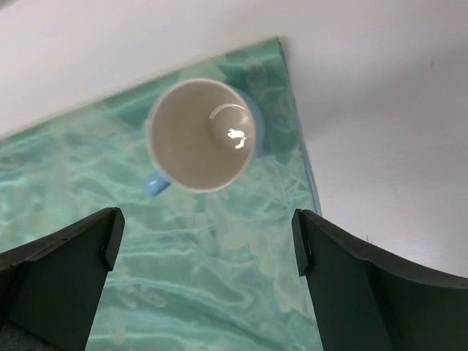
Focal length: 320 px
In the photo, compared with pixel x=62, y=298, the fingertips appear higher.
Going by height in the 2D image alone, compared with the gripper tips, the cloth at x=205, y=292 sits lower.
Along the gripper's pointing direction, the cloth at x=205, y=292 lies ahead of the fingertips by 0.049 meters.
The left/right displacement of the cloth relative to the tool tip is 0.010 meters to the left.
